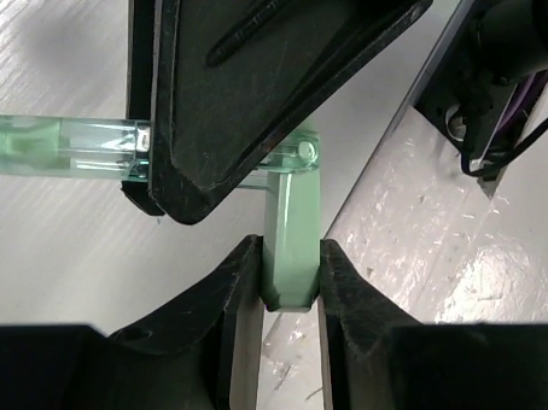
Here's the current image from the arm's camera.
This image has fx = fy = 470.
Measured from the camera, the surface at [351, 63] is 11 centimetres away.
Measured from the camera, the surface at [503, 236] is 39 centimetres away.
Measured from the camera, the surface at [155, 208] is 13 centimetres away.
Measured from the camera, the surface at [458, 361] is 3 centimetres away.
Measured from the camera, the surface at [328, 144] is 32 centimetres away.
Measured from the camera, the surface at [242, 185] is 13 centimetres away.
